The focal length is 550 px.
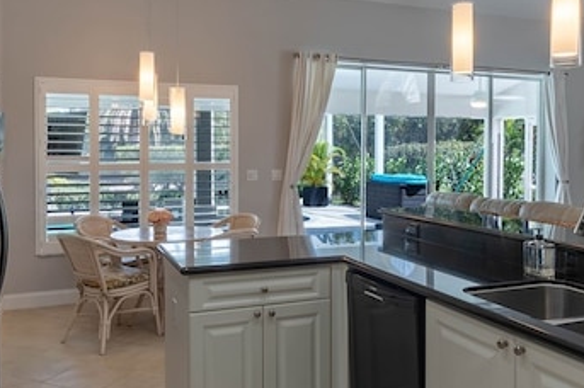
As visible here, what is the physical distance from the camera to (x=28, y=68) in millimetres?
4820

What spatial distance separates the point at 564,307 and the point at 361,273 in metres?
0.82

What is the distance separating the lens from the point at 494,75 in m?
6.77

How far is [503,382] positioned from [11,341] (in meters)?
3.71

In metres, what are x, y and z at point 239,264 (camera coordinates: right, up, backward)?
(-0.23, -0.31, -2.45)

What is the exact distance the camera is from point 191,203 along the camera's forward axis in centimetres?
544

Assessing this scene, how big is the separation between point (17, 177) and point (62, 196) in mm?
406

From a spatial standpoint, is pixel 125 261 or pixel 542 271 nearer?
pixel 542 271

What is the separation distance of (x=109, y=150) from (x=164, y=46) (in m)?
1.12

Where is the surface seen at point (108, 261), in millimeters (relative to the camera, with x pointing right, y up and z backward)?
(-1423, -514, -4270)

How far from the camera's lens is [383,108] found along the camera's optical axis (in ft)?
20.5

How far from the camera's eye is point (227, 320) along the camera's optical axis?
2464mm

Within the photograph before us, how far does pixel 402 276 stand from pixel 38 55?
4087mm

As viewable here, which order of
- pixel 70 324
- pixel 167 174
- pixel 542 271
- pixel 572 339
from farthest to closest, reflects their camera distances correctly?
pixel 167 174
pixel 70 324
pixel 542 271
pixel 572 339

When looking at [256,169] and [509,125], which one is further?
[509,125]

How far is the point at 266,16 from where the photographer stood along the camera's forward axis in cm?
551

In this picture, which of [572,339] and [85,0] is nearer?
[572,339]

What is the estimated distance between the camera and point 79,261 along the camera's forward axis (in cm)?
402

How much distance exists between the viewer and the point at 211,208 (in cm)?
551

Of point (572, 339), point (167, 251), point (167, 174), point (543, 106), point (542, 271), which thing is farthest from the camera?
point (543, 106)

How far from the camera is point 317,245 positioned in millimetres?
2938

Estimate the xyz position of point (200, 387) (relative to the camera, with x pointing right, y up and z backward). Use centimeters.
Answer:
(-40, -84, -245)

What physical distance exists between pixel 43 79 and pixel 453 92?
180 inches
